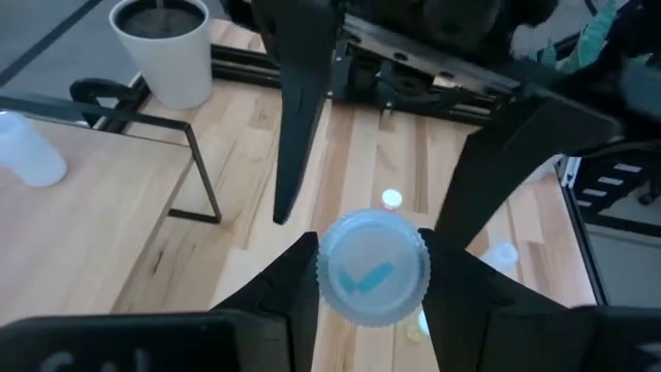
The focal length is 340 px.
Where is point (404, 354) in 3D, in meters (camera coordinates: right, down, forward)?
(0.082, 0.192, 0.386)

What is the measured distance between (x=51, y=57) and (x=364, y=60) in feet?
6.541

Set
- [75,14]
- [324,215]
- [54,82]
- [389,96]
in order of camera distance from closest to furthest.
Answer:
[324,215] → [389,96] → [54,82] → [75,14]

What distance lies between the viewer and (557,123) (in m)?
0.111

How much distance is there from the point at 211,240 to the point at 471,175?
0.384 metres

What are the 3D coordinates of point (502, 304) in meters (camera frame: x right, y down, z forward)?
(0.031, 0.021, 0.061)

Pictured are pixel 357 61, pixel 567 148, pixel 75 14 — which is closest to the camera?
pixel 567 148

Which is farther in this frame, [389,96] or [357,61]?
[389,96]

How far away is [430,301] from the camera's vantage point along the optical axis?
88 millimetres

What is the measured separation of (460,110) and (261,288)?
636mm

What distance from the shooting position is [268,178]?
1.670ft

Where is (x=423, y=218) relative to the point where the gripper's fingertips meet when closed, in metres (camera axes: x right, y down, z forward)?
(0.124, 0.024, 0.388)

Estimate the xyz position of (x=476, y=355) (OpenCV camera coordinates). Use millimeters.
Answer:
(28, 33, 65)

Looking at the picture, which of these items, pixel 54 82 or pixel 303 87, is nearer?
pixel 303 87

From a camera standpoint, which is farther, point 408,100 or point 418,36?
point 408,100

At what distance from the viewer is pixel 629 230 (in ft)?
4.815

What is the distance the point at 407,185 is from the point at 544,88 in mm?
410

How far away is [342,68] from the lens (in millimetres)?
623

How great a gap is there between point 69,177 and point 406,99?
20.13 inches

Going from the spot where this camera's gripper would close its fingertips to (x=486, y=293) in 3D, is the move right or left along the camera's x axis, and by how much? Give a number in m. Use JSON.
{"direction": "right", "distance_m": 0.020}

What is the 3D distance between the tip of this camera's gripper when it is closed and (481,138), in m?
0.072

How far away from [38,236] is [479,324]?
33.6 centimetres

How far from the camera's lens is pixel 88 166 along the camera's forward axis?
311 millimetres

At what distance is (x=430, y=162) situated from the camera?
0.564 m

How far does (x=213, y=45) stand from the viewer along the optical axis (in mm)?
653

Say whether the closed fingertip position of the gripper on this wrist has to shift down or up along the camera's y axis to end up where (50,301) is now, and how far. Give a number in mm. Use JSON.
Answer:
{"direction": "down", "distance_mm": 63}

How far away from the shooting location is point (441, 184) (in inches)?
21.25
